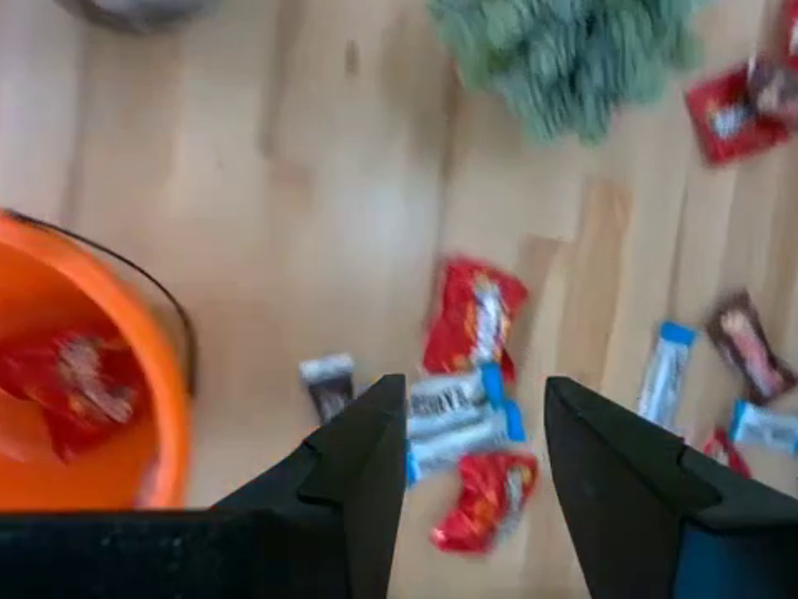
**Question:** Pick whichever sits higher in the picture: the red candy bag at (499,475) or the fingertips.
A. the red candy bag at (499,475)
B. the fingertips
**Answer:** B

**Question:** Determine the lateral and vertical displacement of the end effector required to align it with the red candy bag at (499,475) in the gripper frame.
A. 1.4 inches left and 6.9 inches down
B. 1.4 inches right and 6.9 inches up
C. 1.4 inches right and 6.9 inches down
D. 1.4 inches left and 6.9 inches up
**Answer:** C

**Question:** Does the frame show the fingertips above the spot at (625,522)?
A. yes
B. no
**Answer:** A

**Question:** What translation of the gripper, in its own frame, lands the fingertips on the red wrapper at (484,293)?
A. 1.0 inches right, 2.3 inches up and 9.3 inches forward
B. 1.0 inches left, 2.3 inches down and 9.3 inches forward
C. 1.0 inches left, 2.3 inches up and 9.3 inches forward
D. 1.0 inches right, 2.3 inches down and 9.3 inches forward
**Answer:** D

